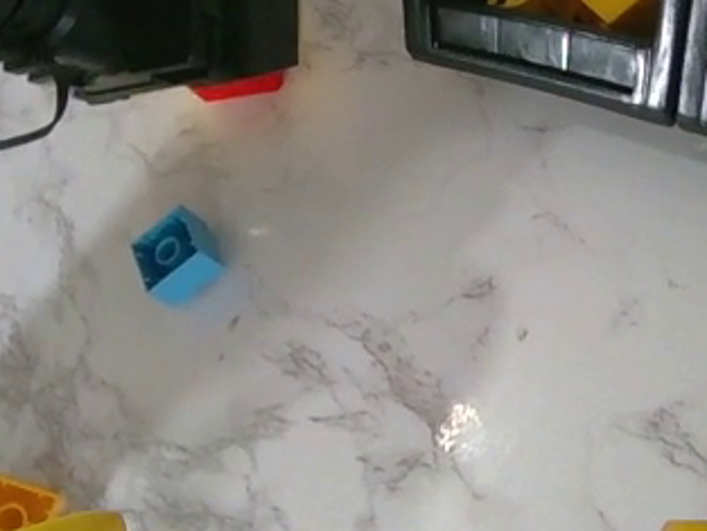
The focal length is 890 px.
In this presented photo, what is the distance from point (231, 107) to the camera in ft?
1.488

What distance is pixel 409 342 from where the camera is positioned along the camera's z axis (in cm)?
35.0

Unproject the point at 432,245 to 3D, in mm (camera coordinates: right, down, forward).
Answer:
(32, -9, 361)

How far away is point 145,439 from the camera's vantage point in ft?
1.304

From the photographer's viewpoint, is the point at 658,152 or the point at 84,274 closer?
the point at 658,152

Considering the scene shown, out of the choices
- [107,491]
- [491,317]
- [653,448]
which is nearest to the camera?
[653,448]

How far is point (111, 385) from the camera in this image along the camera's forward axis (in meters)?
0.420

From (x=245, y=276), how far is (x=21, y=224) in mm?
171

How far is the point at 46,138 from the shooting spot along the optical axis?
523 mm

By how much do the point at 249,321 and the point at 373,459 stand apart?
91 mm

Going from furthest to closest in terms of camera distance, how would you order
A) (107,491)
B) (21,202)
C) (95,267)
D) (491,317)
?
(21,202)
(95,267)
(107,491)
(491,317)

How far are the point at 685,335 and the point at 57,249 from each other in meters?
0.326

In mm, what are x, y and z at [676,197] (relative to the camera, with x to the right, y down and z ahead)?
(117, -25, 317)

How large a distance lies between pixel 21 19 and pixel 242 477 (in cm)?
19.3

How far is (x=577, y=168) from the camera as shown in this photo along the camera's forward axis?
341mm

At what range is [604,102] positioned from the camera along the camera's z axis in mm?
313

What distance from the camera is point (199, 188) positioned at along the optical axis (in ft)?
1.451

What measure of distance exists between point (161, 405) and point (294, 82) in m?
0.166

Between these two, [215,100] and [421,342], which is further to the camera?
[215,100]

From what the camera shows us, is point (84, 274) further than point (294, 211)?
Yes

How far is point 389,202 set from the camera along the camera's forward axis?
0.381 m

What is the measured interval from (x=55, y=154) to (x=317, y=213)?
0.644 ft

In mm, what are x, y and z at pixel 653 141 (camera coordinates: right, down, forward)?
(113, -47, 329)
